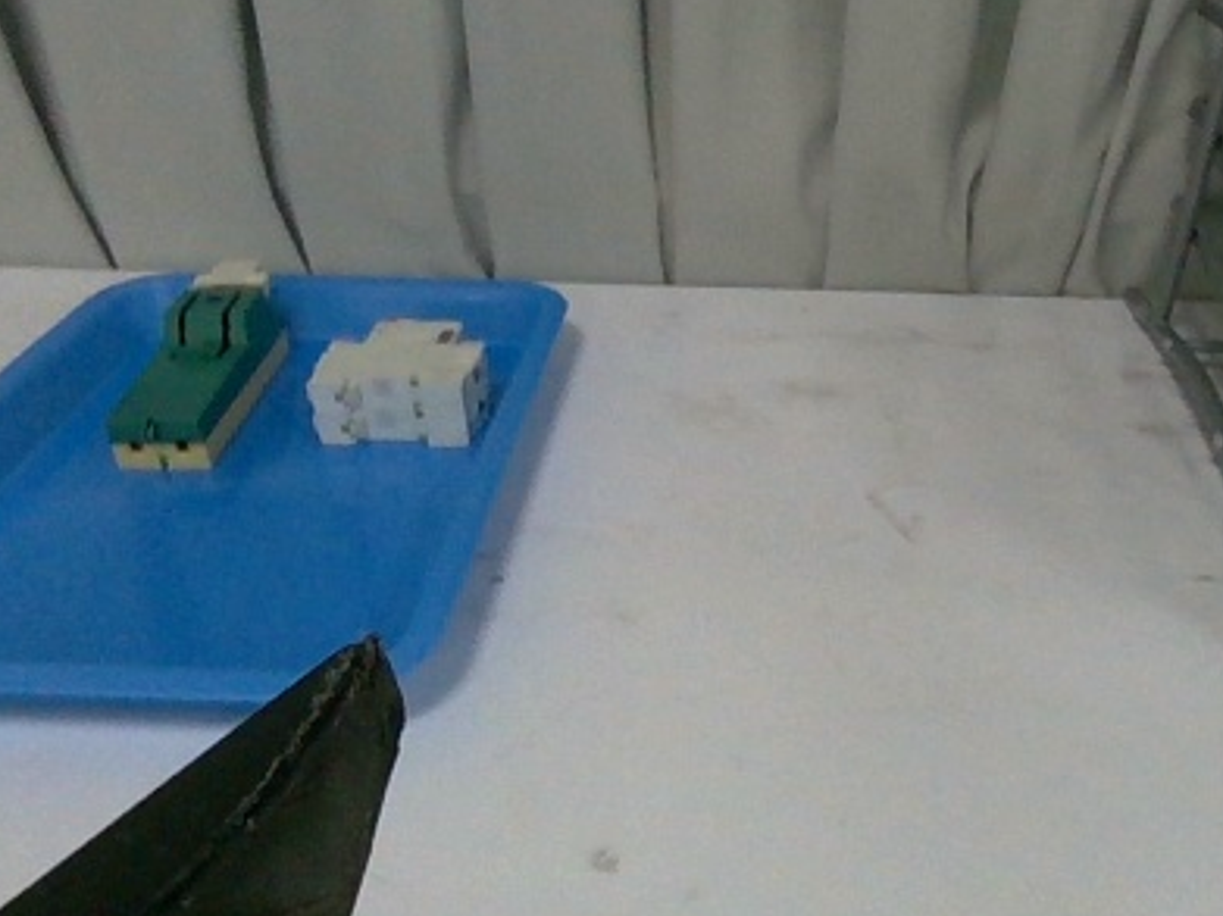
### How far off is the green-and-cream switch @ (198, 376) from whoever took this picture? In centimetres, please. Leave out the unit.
60.8

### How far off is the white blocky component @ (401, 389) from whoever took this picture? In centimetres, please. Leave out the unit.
60.0

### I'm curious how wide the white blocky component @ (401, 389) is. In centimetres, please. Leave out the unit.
8.4

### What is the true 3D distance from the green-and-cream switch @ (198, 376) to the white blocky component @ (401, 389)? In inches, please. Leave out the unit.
4.0

